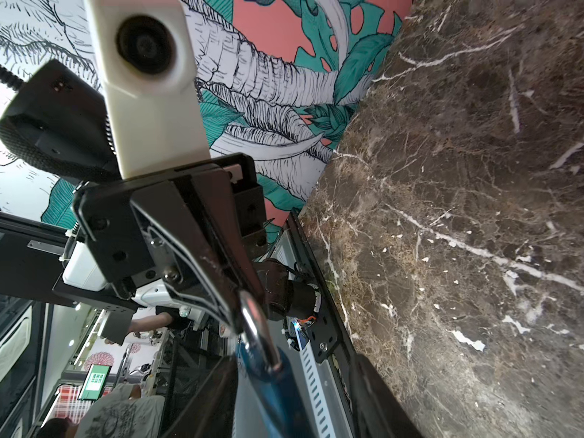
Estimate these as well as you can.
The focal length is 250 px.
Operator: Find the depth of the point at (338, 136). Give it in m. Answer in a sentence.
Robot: I'd say 0.669 m.
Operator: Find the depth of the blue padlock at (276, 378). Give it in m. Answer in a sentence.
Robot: I'd say 0.081 m.
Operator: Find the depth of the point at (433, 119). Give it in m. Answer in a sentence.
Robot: I'd say 0.370 m.
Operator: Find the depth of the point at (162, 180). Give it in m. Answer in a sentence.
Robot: I'd say 0.126 m.
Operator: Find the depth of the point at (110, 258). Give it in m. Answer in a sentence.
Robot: I'd say 0.131 m.
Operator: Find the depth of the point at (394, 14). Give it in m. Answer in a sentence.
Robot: I'd say 0.565 m.
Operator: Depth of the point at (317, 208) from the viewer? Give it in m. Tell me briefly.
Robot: Close to 0.601 m.
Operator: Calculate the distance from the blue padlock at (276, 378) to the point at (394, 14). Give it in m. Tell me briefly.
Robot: 0.720 m
